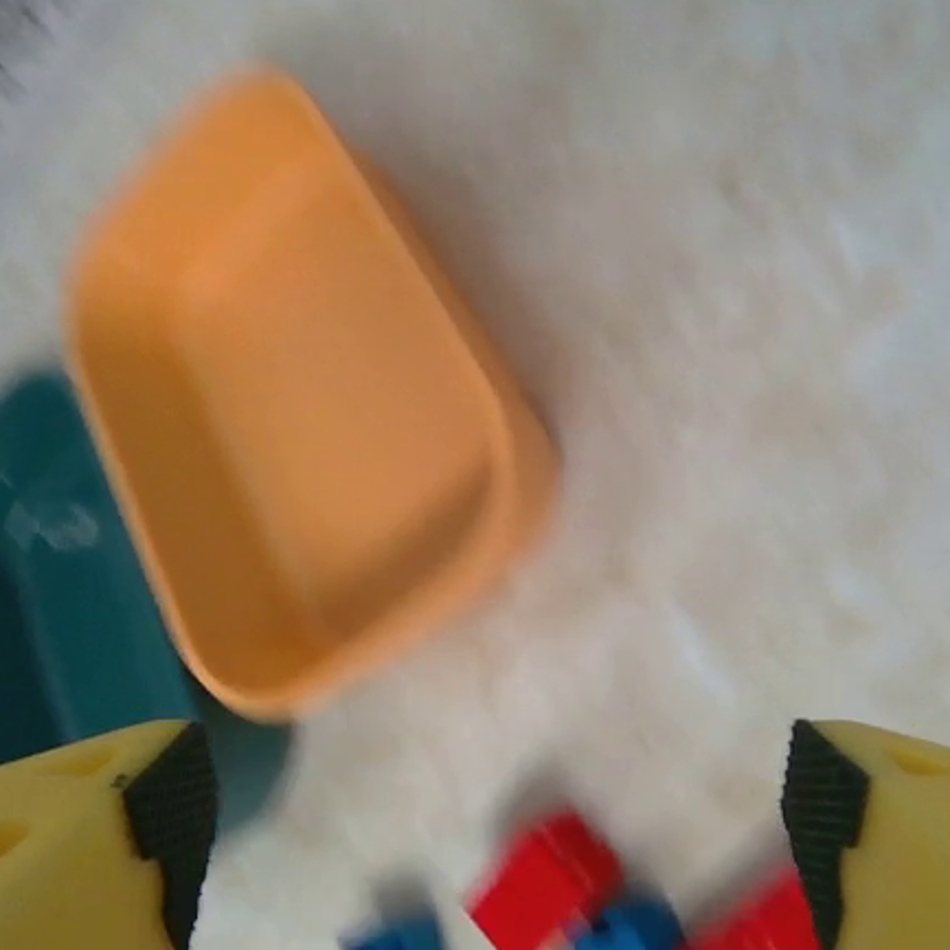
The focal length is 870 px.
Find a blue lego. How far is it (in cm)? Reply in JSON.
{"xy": [639, 922], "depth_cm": 27.5}
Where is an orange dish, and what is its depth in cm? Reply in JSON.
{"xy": [328, 450], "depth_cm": 39.0}
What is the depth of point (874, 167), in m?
0.296
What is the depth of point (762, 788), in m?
0.286
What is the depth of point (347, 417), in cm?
38.7
